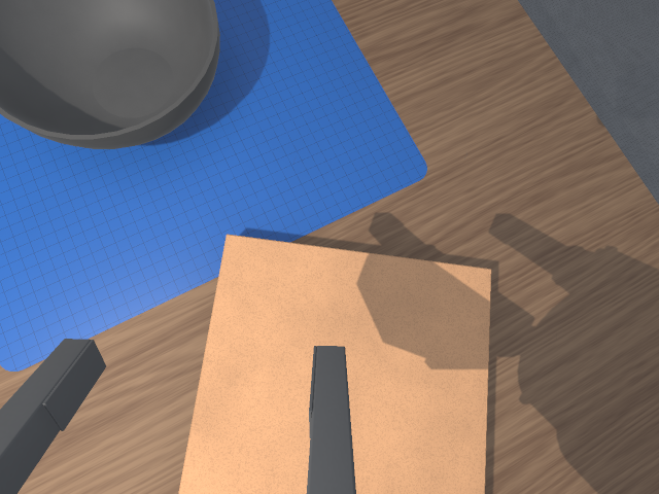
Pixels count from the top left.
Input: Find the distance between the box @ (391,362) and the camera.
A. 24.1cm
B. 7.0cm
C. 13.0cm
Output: A
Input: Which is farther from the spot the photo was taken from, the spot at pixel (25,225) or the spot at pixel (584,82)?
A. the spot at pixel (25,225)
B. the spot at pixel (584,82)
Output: B
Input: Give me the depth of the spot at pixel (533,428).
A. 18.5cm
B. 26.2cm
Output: B
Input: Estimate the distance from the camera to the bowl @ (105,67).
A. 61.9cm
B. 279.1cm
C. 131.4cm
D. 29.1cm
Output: D
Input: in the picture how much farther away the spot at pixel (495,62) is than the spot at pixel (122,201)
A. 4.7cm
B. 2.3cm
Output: A
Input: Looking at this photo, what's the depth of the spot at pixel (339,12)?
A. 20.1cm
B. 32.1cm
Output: B
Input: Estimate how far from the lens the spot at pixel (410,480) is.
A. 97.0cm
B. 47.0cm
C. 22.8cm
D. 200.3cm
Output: C
